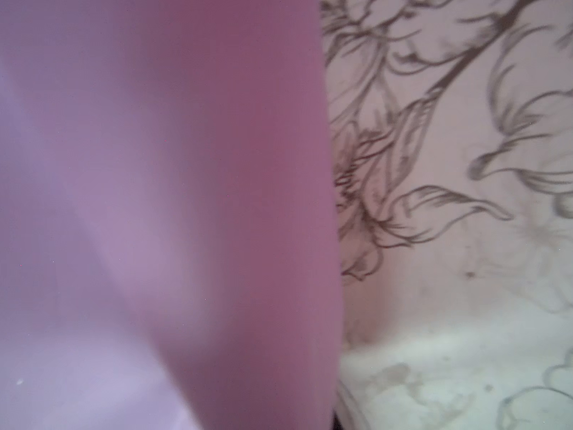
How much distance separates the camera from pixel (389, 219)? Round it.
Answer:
roughly 9 cm
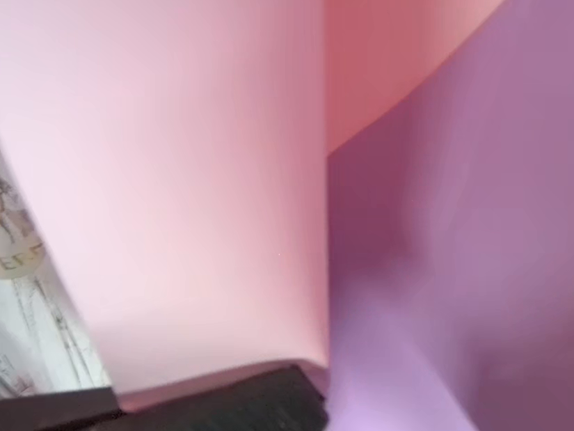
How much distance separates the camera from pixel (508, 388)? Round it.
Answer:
roughly 11 cm
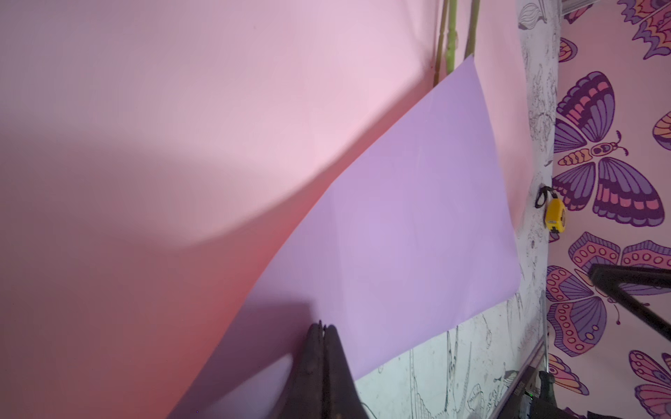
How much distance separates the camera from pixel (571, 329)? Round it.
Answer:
roughly 54 cm
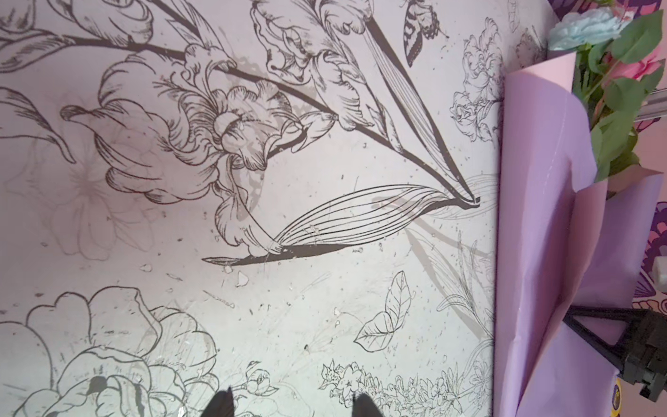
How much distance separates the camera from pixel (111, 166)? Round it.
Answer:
roughly 13 cm
